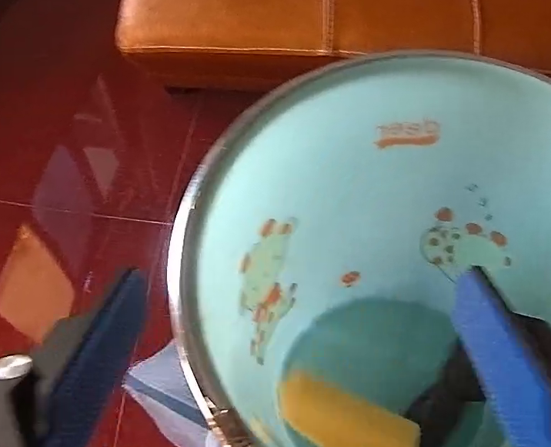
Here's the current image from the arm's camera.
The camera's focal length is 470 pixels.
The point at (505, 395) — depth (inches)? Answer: about 3.2 inches
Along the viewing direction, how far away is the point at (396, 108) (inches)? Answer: about 9.2 inches
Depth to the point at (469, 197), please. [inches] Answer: about 11.1 inches
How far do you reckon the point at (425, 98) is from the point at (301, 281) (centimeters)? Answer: about 14.4 centimeters
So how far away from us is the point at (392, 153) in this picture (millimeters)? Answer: about 257 millimeters
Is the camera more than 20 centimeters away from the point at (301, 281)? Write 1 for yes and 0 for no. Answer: 1
